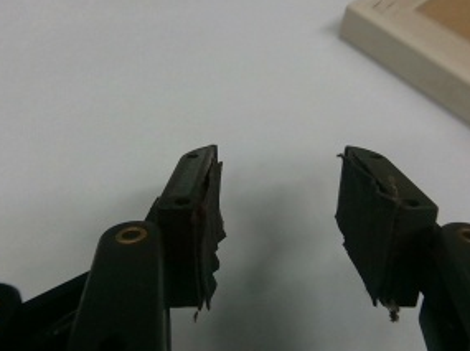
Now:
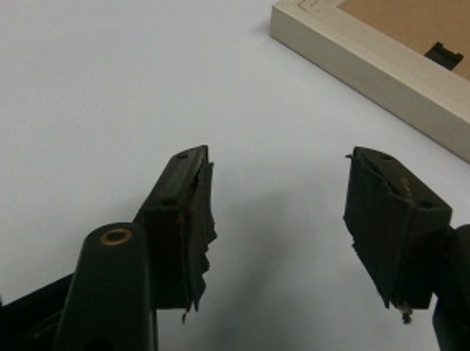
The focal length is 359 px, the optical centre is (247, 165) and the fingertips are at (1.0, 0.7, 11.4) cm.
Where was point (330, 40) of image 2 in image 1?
[406, 44]
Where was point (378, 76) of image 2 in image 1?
[457, 85]
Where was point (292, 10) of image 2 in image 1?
[367, 11]
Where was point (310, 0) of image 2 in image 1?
[387, 2]
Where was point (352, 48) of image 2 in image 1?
[428, 54]
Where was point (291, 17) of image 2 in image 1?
[364, 18]
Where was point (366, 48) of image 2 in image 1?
[443, 54]
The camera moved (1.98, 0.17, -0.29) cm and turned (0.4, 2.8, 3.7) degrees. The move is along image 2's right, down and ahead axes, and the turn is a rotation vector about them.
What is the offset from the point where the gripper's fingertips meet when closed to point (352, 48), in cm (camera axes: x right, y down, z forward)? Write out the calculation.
Match in image 1: (428, 54)
Lens distortion: small
With the camera's turn undone = (428, 54) rotated by (-0.4, -2.8, -3.7) degrees = (399, 49)
Parallax in x = 399 − 352 = 47 px
Pixels from centre = 399 − 247 = 152 px
Depth = (focal length × move right − pixels from centre × move ahead) ÷ parallax = (359 × 1.98 − 152 × (-0.29)) ÷ 47 = (710.82 − (-44.08)) ÷ 47 = 754.9 ÷ 47 = 16.1 cm
Right of the camera = (x − centre x) × depth ÷ focal length = (352 − 247) × 16.1 ÷ 359 = 4.7 cm
Down from the camera = (y − centre y) × depth ÷ focal length = (48 − 165) × 16.1 ÷ 359 = -5.2 cm
Offset = (right, down, depth) − fingertips = (4.7, -5.2, 16.1) − (1.0, 0.7, 11.4) = (3.7, -5.9, 4.7) cm
If I closed now, would that point be between the fingertips? no
